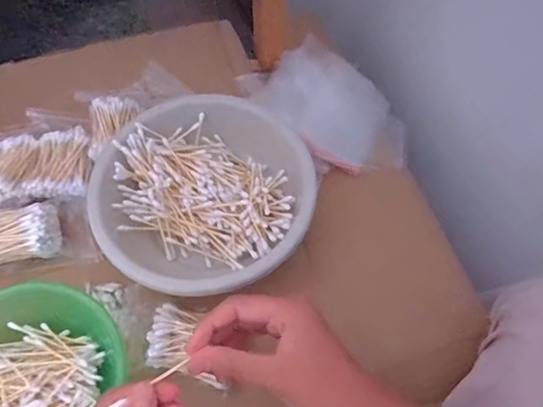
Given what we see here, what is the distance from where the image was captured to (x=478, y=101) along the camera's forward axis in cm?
47.3

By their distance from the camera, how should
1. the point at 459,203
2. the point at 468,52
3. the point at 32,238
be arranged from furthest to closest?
the point at 459,203 > the point at 468,52 > the point at 32,238

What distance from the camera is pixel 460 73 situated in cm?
48.0

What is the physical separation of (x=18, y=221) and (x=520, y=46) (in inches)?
18.66

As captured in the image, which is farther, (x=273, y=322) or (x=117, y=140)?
(x=117, y=140)

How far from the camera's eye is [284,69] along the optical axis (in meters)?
0.506

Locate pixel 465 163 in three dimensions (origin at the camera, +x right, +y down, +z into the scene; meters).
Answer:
(0.231, -0.048, 0.526)

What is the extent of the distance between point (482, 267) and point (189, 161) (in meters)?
0.395

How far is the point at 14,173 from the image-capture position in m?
0.440

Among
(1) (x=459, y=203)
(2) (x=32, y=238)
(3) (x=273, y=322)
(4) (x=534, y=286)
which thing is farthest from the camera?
(1) (x=459, y=203)

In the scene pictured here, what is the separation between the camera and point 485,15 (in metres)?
0.413

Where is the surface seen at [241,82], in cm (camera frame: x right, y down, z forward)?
(-3.5, -14.2, 51.7)

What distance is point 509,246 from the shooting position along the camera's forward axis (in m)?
0.524

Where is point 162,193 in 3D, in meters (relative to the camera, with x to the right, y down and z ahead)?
(-0.100, -0.009, 0.407)

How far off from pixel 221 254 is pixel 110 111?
19.1 centimetres

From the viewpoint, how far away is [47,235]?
1.348 feet

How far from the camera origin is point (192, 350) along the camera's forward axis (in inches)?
11.17

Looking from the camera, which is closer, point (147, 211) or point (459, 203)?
point (147, 211)

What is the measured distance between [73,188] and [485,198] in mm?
456

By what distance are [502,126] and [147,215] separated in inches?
14.51

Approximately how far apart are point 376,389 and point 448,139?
349 millimetres

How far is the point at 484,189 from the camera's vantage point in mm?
516
